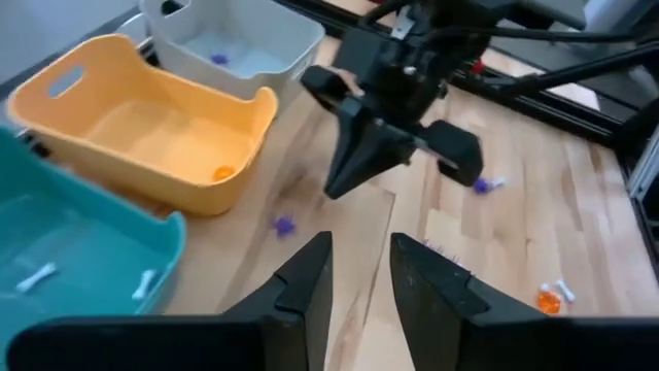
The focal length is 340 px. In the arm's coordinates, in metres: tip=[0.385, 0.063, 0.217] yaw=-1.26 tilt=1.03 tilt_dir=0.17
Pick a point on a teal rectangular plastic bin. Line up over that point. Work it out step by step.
Teal rectangular plastic bin: at (72, 227)
Spot straight below the gripper: (285, 370)
Offset right in the image ≈ -0.205 m
Offset up in the image ≈ 0.105 m
Image right, in the arm's axes = (cos(yaw), sin(yaw)) = (cos(-1.26), sin(-1.26)) = (0.306, -0.952)
Image up, in the arm's axes = (-sin(yaw), cos(yaw)) = (0.952, 0.306)
Move = offset right × image right + offset up × image up = -0.205 × (0.306, -0.952) + 0.105 × (0.952, 0.306) = (0.037, 0.227) m
Target = tip + move = (0.385, 0.063) + (0.037, 0.227) = (0.422, 0.290) m
Distance to move = √(0.037² + 0.227²) = 0.230 m
Lined up before moving (within 0.02 m)? 0.230 ≥ 0.02, so no
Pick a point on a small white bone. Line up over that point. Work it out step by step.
Small white bone: at (48, 268)
Spot straight below the gripper: (285, 370)
Offset right in the image ≈ -0.204 m
Offset up in the image ≈ 0.064 m
Image right, in the arm's axes = (cos(yaw), sin(yaw)) = (cos(-1.26), sin(-1.26)) = (0.306, -0.952)
Image up, in the arm's axes = (-sin(yaw), cos(yaw)) = (0.952, 0.306)
Move = offset right × image right + offset up × image up = -0.204 × (0.306, -0.952) + 0.064 × (0.952, 0.306) = (-0.001, 0.214) m
Target = tip + move = (0.385, 0.063) + (-0.001, 0.214) = (0.384, 0.277) m
Distance to move = √((-0.001)² + 0.214²) = 0.214 m
Lined up before moving (within 0.02 m)? 0.214 ≥ 0.02, so no
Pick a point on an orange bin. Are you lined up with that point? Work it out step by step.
Orange bin: at (142, 127)
Spot straight below the gripper: (285, 370)
Offset right in the image ≈ -0.187 m
Offset up in the image ≈ 0.235 m
Image right, in the arm's axes = (cos(yaw), sin(yaw)) = (cos(-1.26), sin(-1.26)) = (0.306, -0.952)
Image up, in the arm's axes = (-sin(yaw), cos(yaw)) = (0.952, 0.306)
Move = offset right × image right + offset up × image up = -0.187 × (0.306, -0.952) + 0.235 × (0.952, 0.306) = (0.166, 0.250) m
Target = tip + move = (0.385, 0.063) + (0.166, 0.250) = (0.551, 0.313) m
Distance to move = √(0.166² + 0.250²) = 0.300 m
Lined up (within 0.02 m)? 0.300 ≥ 0.02, so no
